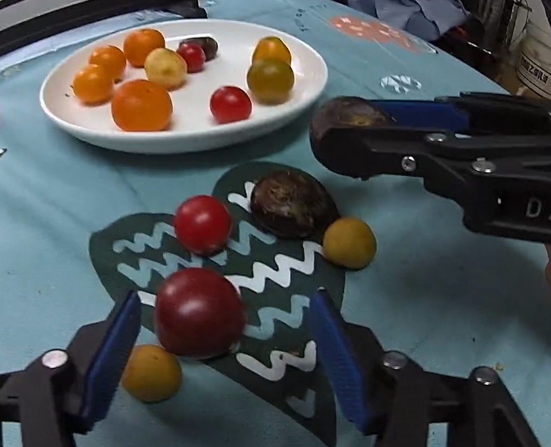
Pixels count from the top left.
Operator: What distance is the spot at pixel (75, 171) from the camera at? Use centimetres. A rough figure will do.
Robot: I'd say 20 centimetres.
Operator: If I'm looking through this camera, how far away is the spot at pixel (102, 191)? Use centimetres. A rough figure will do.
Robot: Close to 19 centimetres.
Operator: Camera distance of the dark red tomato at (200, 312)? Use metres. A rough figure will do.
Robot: Its depth is about 0.12 metres.
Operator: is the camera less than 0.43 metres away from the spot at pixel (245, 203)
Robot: Yes.
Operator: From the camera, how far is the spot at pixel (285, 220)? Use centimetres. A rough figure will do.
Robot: Roughly 18 centimetres.
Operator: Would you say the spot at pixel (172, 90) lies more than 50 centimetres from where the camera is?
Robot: No.
